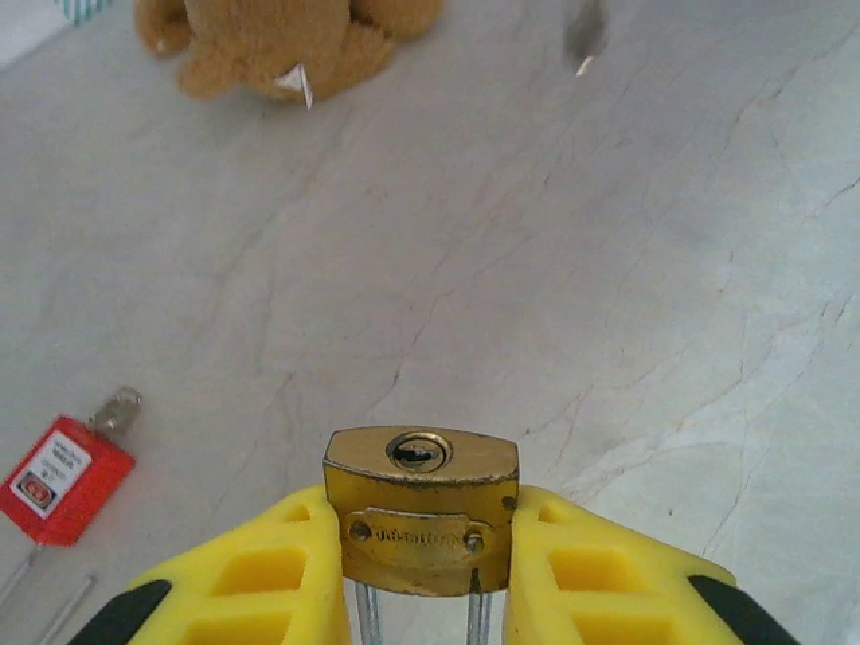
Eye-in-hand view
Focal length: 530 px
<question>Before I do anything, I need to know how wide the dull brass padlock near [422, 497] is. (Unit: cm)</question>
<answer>2.8cm.</answer>
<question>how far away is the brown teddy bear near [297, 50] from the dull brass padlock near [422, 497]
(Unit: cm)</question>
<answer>31.4cm.</answer>
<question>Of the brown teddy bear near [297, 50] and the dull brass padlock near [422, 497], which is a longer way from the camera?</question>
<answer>The brown teddy bear.</answer>
